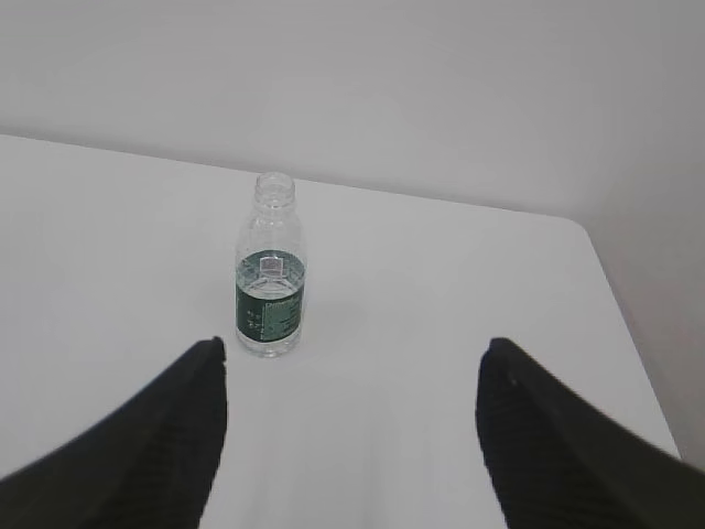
How far is the bottle near (270, 268) from where the picture was taken?
A: 27.2 cm B: 42.2 cm
B
Depth reading at the surface at (291, 357)?
A: 23.8 cm B: 48.9 cm
B
What is the distance between the bottle near (270, 268) and the surface at (495, 417), measured point to point?
A: 32.8 cm B: 71.0 cm
A
